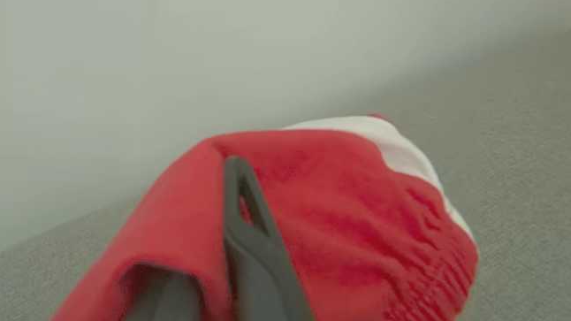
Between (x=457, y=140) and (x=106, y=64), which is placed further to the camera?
(x=106, y=64)

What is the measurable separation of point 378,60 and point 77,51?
1.153 feet

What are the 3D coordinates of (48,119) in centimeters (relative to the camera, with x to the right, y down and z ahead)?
(-22.6, -4.0, 38.9)

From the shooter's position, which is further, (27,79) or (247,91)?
(247,91)

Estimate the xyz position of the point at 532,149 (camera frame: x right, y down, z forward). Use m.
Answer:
(0.156, -0.008, 0.312)

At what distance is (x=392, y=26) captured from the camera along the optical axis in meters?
0.536

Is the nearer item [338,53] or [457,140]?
[457,140]

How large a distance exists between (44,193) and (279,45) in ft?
0.974

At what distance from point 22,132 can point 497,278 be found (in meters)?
0.390

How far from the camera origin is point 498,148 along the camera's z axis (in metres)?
0.314

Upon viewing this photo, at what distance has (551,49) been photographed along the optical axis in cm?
42.1

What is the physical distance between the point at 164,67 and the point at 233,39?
7.6cm

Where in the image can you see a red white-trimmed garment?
(365,222)

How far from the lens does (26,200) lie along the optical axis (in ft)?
1.377

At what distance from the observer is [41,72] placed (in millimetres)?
360

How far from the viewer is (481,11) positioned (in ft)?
1.935

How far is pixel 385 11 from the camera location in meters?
0.518

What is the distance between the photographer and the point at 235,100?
1.594 ft
